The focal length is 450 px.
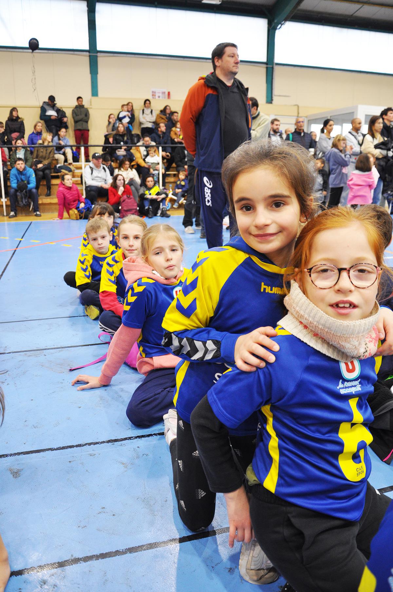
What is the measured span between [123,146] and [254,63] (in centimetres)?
652

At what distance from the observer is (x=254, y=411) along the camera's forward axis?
107 cm

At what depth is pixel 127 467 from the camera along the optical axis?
155 cm

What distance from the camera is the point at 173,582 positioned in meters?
1.11

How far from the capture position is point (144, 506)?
1.37 m

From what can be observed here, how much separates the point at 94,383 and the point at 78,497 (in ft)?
2.37

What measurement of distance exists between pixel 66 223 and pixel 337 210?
24.9ft

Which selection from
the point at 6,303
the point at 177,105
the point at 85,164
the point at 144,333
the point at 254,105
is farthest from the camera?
the point at 177,105

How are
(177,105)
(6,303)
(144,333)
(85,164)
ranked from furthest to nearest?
(177,105), (85,164), (6,303), (144,333)

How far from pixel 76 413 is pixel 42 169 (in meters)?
8.97

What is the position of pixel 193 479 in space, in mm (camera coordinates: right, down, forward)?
(-10, 517, 1257)

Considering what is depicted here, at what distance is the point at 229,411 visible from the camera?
89 centimetres

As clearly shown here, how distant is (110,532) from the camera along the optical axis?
1.26 meters

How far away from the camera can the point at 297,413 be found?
88cm

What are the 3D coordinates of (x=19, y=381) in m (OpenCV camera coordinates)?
(-0.86, 0.42, 2.17)

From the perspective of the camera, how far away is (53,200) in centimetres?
977

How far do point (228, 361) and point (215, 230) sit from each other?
243 cm

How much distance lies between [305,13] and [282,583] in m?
15.9

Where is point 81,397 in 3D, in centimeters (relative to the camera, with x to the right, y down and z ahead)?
(-53, 46, 204)

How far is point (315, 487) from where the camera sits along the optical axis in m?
0.88

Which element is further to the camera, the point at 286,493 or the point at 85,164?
the point at 85,164

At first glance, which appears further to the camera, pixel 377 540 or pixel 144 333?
pixel 144 333

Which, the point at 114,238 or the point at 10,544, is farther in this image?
the point at 114,238
